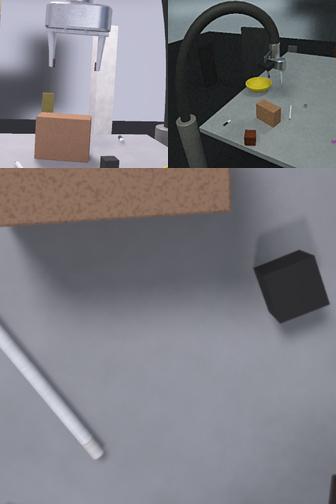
Relative to the camera, the block near 291,286 sits at a depth of 23.3 centimeters.
Relative to the camera, the point at 118,455 sits at a depth of 28.5 centimeters.
Relative to the camera, the box near 72,179 sits at a depth of 16.3 centimeters.
Relative to the camera, the pen near 33,375 sits at a depth of 26.2 centimeters.
Relative to the camera, the point at 281,261 sits at a depth of 24.3 centimeters.
Relative to the camera, the point at 183,359 sits at a depth of 26.9 centimeters.
From where the picture was taken, the point at 315,237 is about 25.2 centimeters away.
